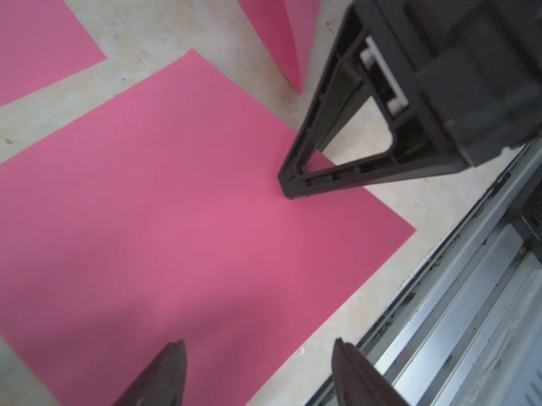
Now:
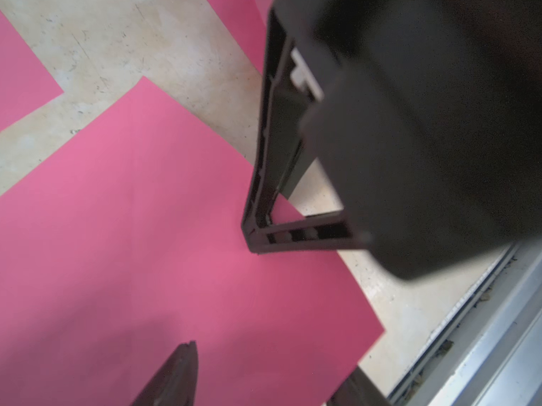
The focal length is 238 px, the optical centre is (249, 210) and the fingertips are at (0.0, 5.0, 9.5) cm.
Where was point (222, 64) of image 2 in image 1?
[247, 55]
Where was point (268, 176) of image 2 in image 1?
[315, 132]
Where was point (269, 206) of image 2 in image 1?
[307, 158]
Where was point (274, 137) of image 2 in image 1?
[328, 100]
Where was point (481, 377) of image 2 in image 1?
[432, 318]
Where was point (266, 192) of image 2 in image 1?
[309, 144]
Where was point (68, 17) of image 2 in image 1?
out of view
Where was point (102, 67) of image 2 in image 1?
[143, 41]
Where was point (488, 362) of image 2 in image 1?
[437, 307]
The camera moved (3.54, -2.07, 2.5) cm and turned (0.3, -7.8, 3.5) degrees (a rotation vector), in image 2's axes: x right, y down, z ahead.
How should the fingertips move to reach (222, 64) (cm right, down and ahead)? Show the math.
In image 1: (247, 55)
Lens distortion: small
With the camera's turn undone = (247, 55) rotated by (-0.3, 7.8, -3.5) degrees = (270, 55)
Parallax in x = 270 − 222 = 48 px
Pixels from centre = 270 − 249 = 21 px
Depth = (focal length × move right − pixels from centre × move ahead) / parallax = (238 × 3.54 − 21 × 2.5) / 48 = (842.52 − 52.5) / 48 = 790.02 / 48 = 16.5 cm
Right of the camera ≈ -1.9 cm
Down from the camera ≈ -9.5 cm
From the fingertips = (right, down, depth) − fingertips = (-1.9, -9.5, 16.5) − (0.0, 5.0, 9.5) = (-1.9, -14.5, 7.0) cm
Between the fingers? no
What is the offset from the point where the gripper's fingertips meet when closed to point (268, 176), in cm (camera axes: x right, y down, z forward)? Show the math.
In image 1: (315, 132)
Lens distortion: small
With the camera's turn undone = (315, 132) rotated by (-0.3, 7.8, -3.5) degrees = (346, 125)
Parallax in x = 346 − 268 = 78 px
Pixels from centre = 346 − 249 = 97 px
Depth = (focal length × move right − pixels from centre × move ahead) / parallax = (238 × 3.54 − 97 × 2.5) / 78 = (842.52 − 242.5) / 78 = 600.02 / 78 = 7.7 cm
Right of the camera = (x − centre x) × depth / focal length = (268 − 249) × 7.7 / 238 = 0.6 cm
Down from the camera = (y − centre y) × depth / focal length = (176 − 210) × 7.7 / 238 = -1.1 cm
From the fingertips = (right, down, depth) − fingertips = (0.6, -1.1, 7.7) − (0.0, 5.0, 9.5) = (0.6, -6.1, -1.8) cm
Between the fingers? no
